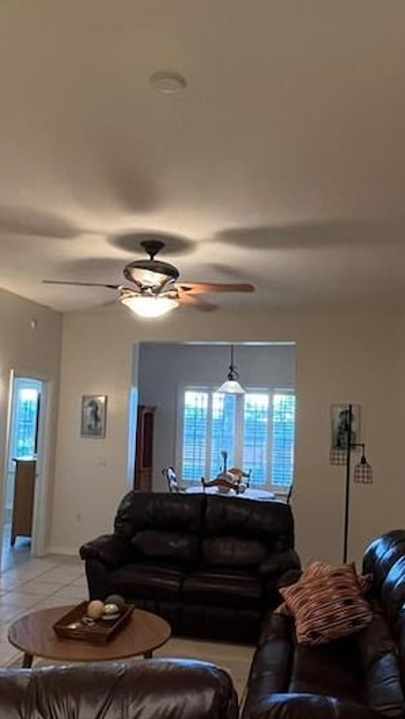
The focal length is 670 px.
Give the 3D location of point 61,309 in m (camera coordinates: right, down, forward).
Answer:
(-1.58, -0.57, 7.41)

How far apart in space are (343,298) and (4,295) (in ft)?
10.6

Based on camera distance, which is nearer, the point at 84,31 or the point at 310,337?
the point at 84,31

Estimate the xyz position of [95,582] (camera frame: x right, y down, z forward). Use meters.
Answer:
(-0.81, 1.67, 5.02)

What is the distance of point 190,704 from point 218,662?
10.0 ft

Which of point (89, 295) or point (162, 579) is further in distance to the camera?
point (89, 295)

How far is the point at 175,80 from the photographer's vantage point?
91.4 inches

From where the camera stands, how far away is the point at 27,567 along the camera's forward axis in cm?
683

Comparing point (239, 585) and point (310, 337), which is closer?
point (239, 585)

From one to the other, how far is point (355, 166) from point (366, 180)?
0.19 m

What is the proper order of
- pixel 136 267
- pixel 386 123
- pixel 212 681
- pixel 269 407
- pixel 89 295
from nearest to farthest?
pixel 212 681 < pixel 386 123 < pixel 136 267 < pixel 89 295 < pixel 269 407

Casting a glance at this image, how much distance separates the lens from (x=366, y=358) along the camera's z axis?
684 cm

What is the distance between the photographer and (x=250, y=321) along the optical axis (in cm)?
717

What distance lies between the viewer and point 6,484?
21.5 feet

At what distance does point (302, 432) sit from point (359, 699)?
165 inches

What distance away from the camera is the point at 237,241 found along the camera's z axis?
446cm

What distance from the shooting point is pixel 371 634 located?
10.5 feet

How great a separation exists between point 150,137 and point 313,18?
103cm

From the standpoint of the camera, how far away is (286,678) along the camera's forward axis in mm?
3023

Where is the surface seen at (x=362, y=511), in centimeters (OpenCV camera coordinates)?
(159, 152, 674)

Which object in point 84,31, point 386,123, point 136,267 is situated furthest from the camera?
point 136,267

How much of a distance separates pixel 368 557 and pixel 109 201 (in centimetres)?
274

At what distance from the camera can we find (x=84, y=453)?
7.50 meters
